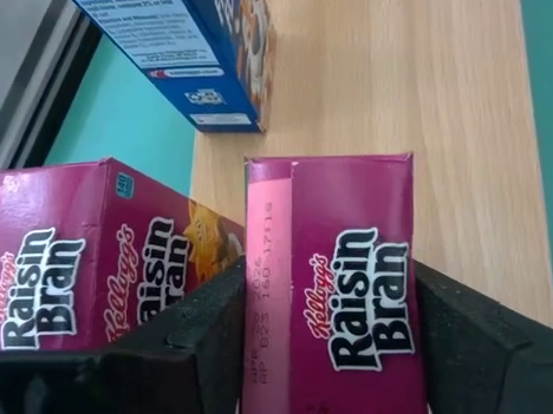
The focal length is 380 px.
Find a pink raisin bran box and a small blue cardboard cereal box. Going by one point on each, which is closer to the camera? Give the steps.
Pink raisin bran box: at (332, 361), depth ≈ 8.0 cm
Small blue cardboard cereal box: at (194, 35), depth ≈ 14.1 cm
Compare the depths: 8.0 < 14.1
Closer to the camera: pink raisin bran box
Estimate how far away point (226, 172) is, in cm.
22.9
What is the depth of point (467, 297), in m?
0.078
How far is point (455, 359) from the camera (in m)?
0.073
